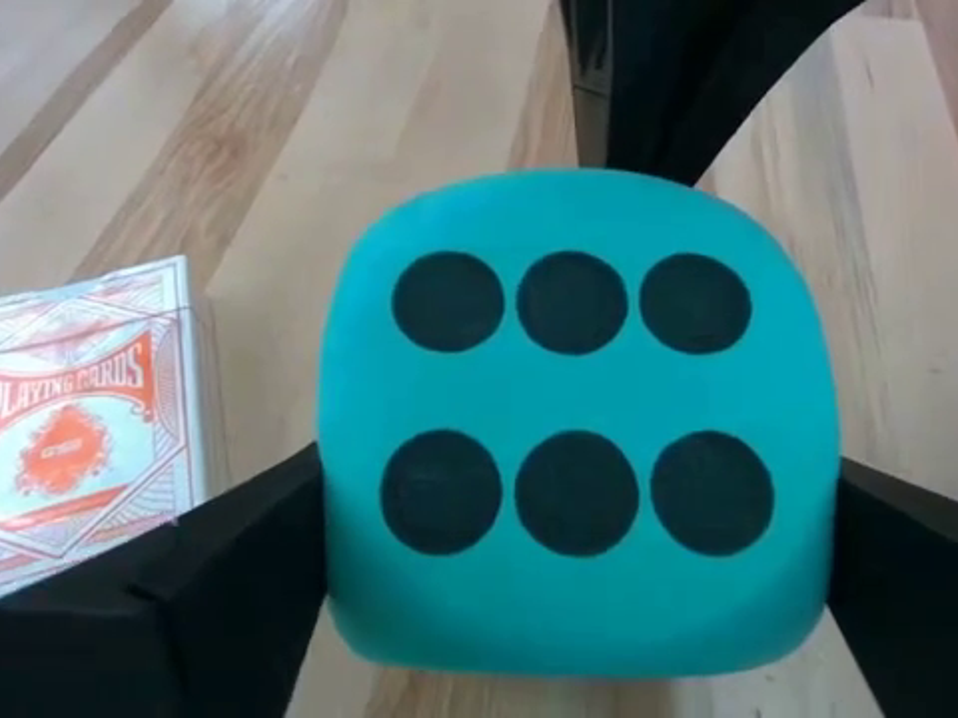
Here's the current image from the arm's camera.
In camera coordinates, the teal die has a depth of 0.09 m.
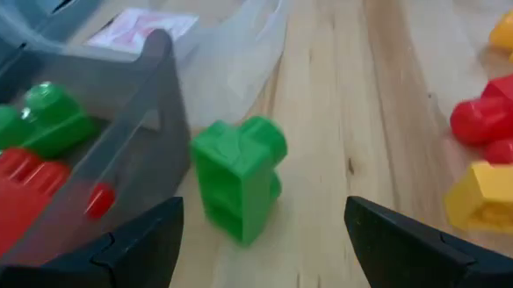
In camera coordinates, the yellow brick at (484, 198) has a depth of 0.13 m.
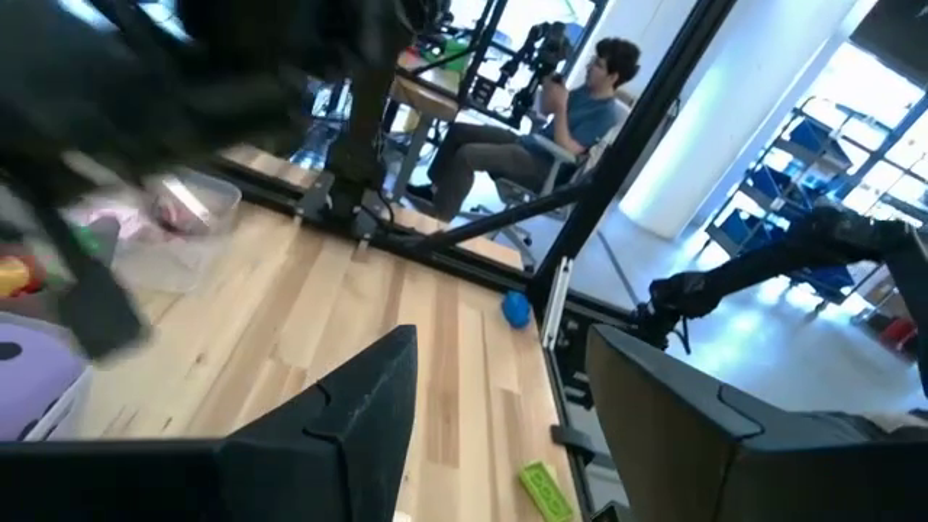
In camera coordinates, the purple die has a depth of 0.31 m.
